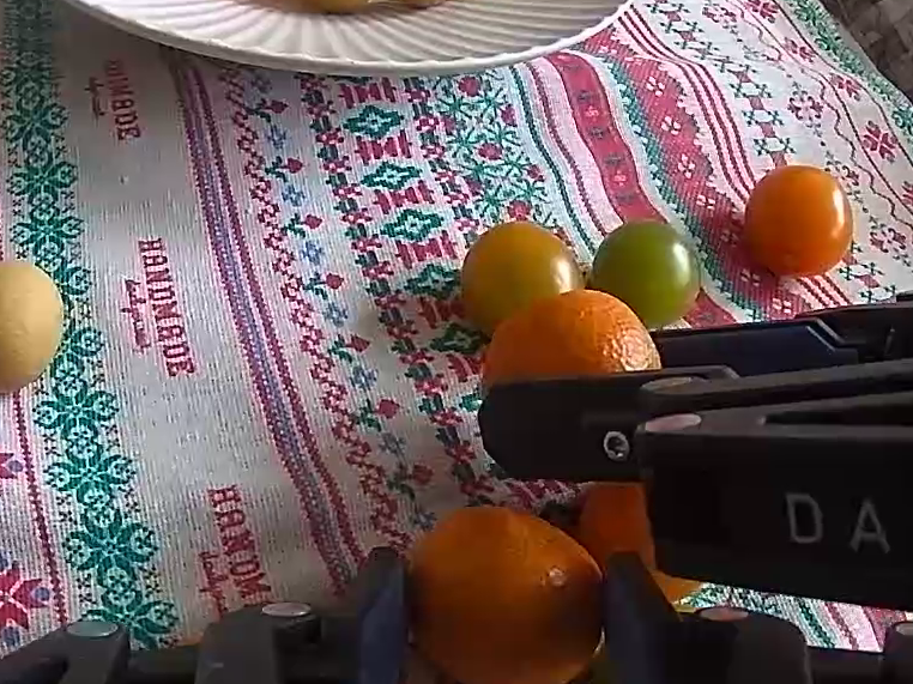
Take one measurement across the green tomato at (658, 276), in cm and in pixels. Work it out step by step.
Actual size ≈ 2.7 cm
Edge pixels: (605, 239), (693, 300)
Apparent size = √((693 − 605)² + (300 − 239)²) = 107 px
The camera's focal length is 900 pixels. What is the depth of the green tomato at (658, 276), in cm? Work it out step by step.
Depth = focal length × actual size / apparent size = 900 × 2.7 / 107 = 22.7 cm
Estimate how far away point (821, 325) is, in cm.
16.3
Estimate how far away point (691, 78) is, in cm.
28.6
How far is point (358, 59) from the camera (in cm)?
20.6
